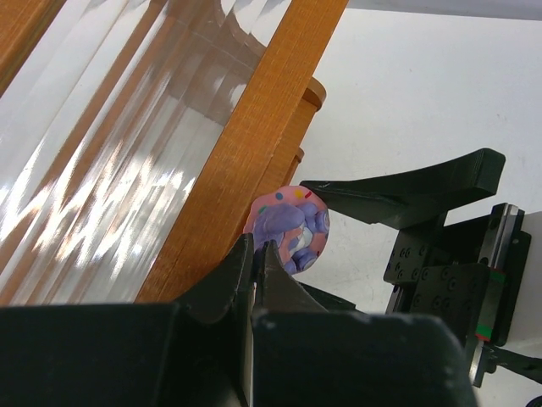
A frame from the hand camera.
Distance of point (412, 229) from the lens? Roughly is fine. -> Approximately 22 cm
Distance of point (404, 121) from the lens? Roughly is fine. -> Approximately 49 cm
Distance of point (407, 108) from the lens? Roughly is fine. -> Approximately 50 cm
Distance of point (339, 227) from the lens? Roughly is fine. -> Approximately 45 cm
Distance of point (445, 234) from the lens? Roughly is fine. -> Approximately 19 cm
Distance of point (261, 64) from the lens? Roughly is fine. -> Approximately 12 cm
